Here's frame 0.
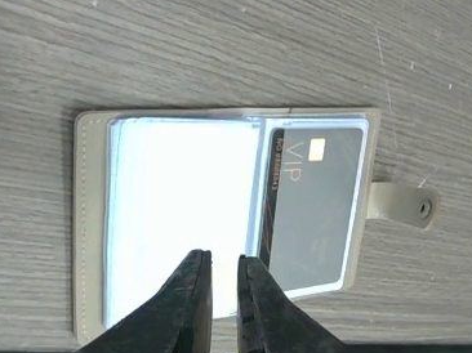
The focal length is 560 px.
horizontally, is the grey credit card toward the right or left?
right
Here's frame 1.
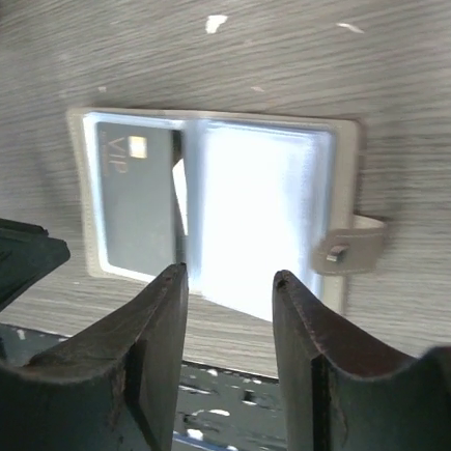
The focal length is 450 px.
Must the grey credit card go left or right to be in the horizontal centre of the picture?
right
